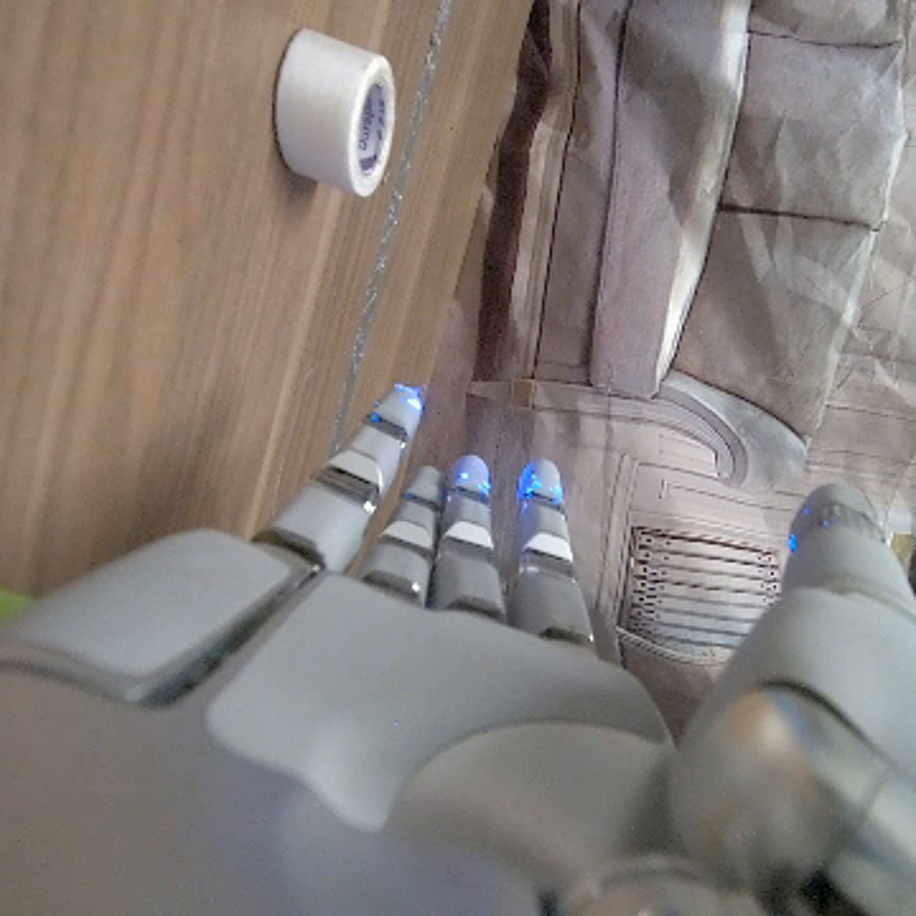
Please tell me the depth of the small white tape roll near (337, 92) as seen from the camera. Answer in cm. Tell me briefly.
In camera coordinates, the small white tape roll near (337, 92) has a depth of 17.9 cm.

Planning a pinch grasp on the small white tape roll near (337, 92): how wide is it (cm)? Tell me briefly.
The estimated width of the small white tape roll near (337, 92) is 3.9 cm.

